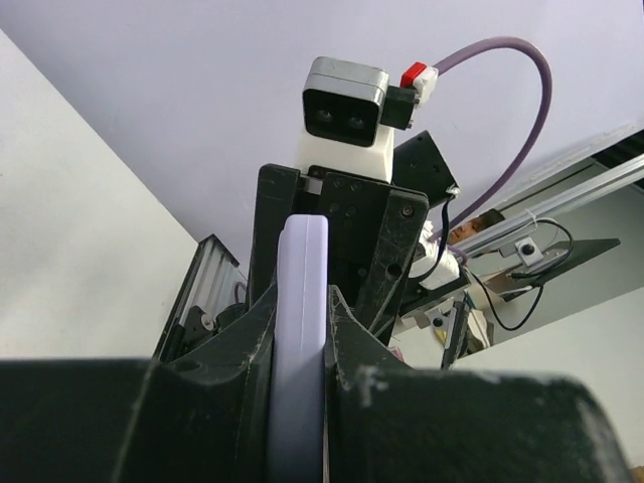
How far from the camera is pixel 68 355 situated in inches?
17.04

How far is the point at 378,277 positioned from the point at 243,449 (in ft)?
0.509

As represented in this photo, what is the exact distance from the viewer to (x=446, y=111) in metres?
0.757

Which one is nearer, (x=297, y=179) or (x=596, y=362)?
(x=297, y=179)

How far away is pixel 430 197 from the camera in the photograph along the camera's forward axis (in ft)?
0.953

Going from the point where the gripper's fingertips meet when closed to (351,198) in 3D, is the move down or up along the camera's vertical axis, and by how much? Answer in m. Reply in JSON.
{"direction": "up", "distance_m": 0.044}

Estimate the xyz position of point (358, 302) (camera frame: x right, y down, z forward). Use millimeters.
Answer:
(21, 30, 211)

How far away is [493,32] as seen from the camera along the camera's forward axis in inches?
27.12

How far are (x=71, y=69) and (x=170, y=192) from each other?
0.254 m

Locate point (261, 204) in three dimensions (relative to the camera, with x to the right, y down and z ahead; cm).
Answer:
(-3.3, -2.3, 22.0)

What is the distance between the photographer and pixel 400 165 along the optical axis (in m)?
0.290

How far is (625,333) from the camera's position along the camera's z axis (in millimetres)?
2224

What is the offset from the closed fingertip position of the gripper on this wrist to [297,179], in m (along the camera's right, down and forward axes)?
(-0.008, -0.054, 0.071)

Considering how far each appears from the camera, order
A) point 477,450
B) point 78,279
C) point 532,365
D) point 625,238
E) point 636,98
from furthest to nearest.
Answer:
1. point 625,238
2. point 532,365
3. point 636,98
4. point 78,279
5. point 477,450

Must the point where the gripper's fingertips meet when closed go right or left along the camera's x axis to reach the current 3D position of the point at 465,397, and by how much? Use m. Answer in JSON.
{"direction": "right", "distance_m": 0.017}

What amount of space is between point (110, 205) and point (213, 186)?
21.7cm

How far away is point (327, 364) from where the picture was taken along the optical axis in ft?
0.247

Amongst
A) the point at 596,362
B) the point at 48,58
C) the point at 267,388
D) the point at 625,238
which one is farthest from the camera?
the point at 625,238

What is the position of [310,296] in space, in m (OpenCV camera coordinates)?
(-0.002, 0.013, 0.100)

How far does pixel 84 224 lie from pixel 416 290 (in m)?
0.475

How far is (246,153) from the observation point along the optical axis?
0.751 meters

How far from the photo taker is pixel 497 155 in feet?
2.700

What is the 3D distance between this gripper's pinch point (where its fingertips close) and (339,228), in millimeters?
89

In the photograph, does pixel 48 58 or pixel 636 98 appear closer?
pixel 48 58

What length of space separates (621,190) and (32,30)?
3.780m

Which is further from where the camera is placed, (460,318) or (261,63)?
(460,318)

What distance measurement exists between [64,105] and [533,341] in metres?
2.648
